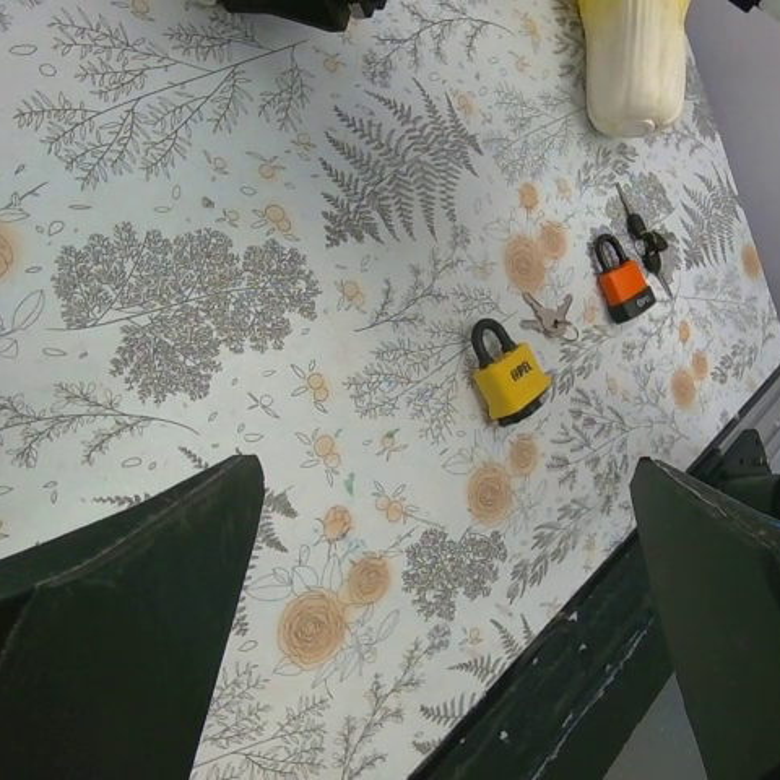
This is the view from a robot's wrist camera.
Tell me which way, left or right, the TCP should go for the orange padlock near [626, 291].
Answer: right
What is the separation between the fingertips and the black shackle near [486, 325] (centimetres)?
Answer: about 28.8 centimetres
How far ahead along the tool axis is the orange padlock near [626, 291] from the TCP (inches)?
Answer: about 12.5 inches
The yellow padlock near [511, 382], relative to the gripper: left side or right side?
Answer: right
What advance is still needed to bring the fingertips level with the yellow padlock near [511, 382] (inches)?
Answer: about 7.5 inches
